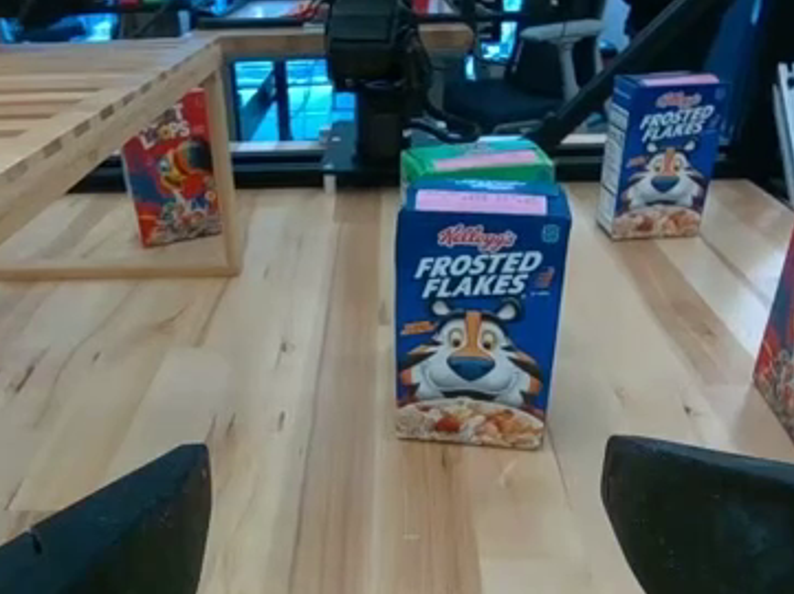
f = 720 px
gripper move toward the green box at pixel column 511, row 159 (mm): 77 to the right, 22 up and 280 forward
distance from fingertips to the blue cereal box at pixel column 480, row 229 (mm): 223
